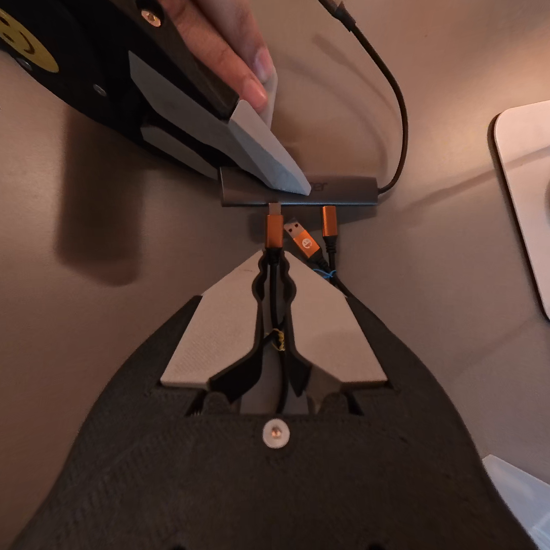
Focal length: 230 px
distance camera the grey hub located at [345, 193]
(in metres) Roughly is fine.
Answer: 0.16
Distance of the orange USB-A plug located at [302, 242] relative to the brown table located at [119, 297] (metres)? Roughly is fine.
Answer: 0.13
Depth of the orange USB-A plug located at [302, 242] from the viewer (metres)? Roughly is fine.
Answer: 0.17
Taking depth into account, what's the distance between the point at [170, 290] and the grey hub located at [345, 193] (metres)? Roughly is fine.
Answer: 0.14
Compute the depth of the brown table located at [119, 297] in camera coordinates. (in metres) Roughly is fine.
Answer: 0.15
What's the as-the-crow-flies distance from the point at [174, 251] to the point at [538, 372] (metres)? Roughly is fine.
Answer: 0.35
How far off is the point at [400, 102] from the point at [200, 391] (metres)? Roughly is fine.
Answer: 0.26
